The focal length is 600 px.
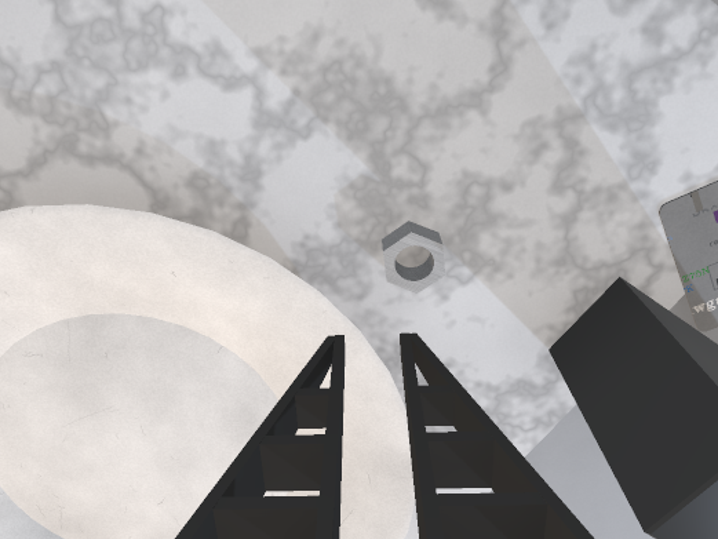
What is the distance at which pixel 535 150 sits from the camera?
18.9cm

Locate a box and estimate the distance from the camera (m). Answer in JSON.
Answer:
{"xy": [706, 450], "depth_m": 0.148}

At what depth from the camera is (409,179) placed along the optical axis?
193 mm

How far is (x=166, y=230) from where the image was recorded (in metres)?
0.18

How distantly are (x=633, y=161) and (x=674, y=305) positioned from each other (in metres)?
0.06

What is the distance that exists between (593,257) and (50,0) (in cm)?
18.8

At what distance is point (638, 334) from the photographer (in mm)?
186

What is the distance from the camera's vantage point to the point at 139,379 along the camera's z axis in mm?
222

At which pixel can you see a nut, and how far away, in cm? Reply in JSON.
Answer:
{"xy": [416, 273], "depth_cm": 20.2}

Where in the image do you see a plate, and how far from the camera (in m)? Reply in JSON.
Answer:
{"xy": [91, 404], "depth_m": 0.227}

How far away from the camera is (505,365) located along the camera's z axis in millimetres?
225

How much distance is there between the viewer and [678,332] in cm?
18.6

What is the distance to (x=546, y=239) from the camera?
0.664ft

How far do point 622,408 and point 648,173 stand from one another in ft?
0.24

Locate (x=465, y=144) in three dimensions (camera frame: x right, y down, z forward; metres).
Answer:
(0.033, -0.040, 0.188)

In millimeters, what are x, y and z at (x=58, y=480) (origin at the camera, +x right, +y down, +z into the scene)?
(-122, 85, 244)
